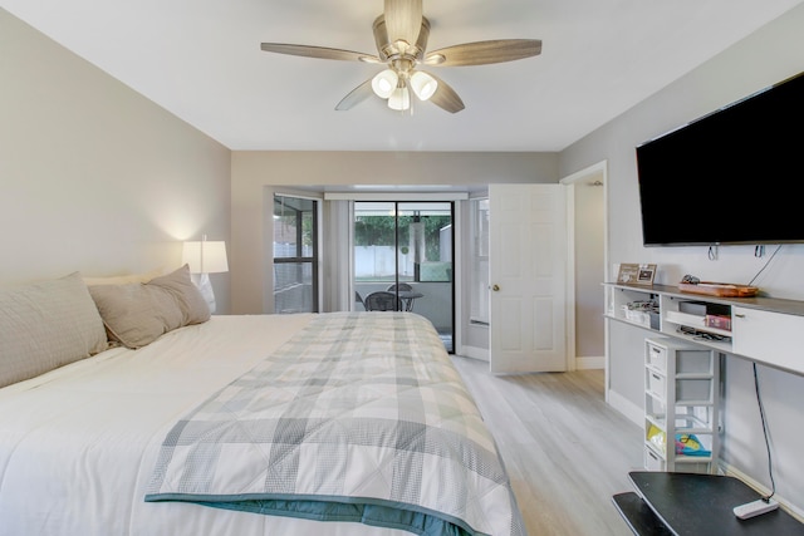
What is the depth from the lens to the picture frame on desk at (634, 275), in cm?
235.4
